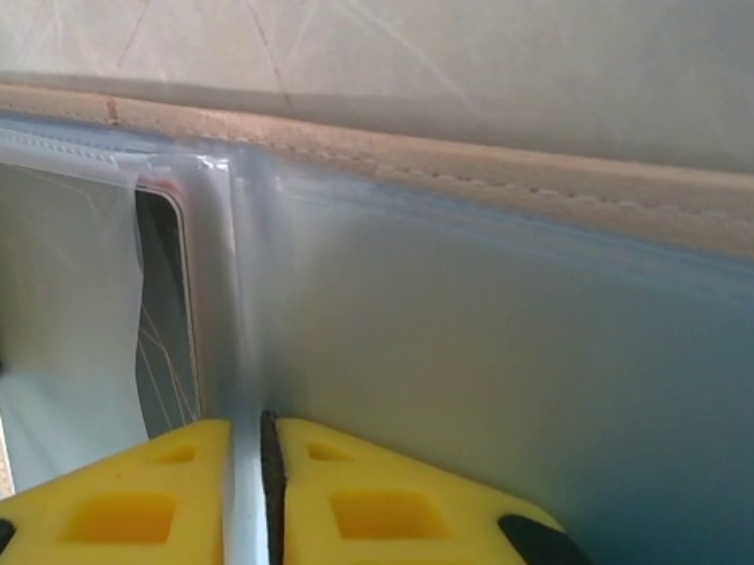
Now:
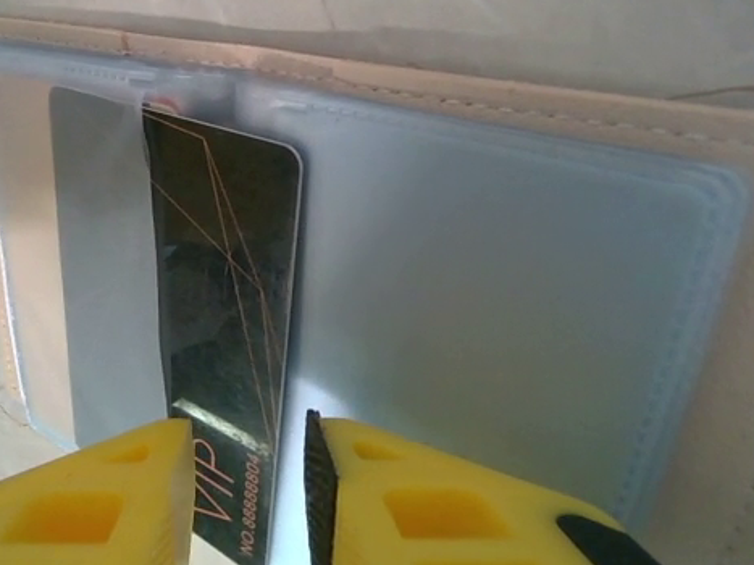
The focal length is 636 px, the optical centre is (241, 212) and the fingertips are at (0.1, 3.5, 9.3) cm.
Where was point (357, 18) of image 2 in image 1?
[316, 94]
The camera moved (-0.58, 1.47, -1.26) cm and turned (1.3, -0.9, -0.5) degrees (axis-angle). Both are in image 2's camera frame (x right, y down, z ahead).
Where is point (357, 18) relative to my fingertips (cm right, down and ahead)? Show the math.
In image 1: (316, 94)
Lens distortion: small
Corrected for the turn = (316, 94) rotated by (-1.3, 0.9, 0.5) degrees = (327, 109)
Disparity in y = 109 - 18 = 91 px
Pixels from centre = 109 - 212 = -103 px
Depth = (focal length * move down - pixels from centre * move ahead) / disparity = (636 * 1.47 - (-103) * (-1.26)) / 91 = (934.92 - 129.78) / 91 = 805.14 / 91 = 8.8 cm
Right of the camera = (x - centre x) * depth / focal length = (357 - 241) * 8.8 / 636 = 1.6 cm
Down from the camera = (y - centre y) * depth / focal length = (18 - 212) * 8.8 / 636 = -2.7 cm
From the fingertips = (right, down, depth) - fingertips = (1.6, -2.7, 8.8) - (0.1, 3.5, 9.3) = (1.5, -6.2, -0.5) cm
Between the fingers? no
